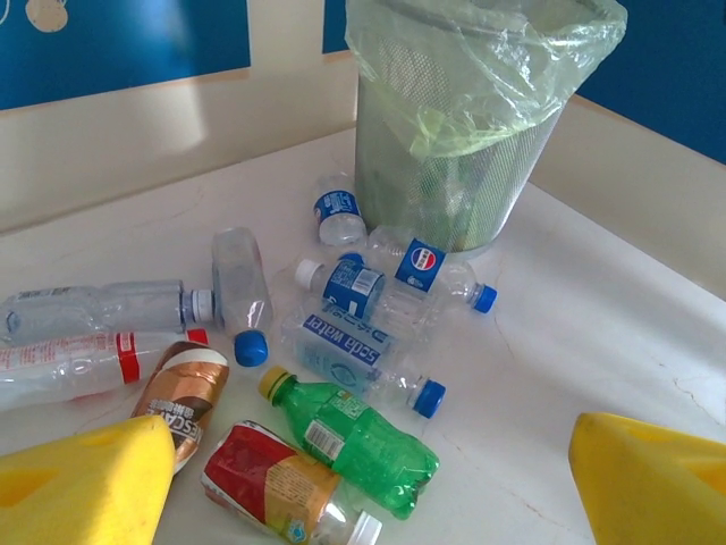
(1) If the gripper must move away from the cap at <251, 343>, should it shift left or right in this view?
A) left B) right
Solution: B) right
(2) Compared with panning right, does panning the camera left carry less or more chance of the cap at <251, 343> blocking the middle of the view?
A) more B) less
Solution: A) more
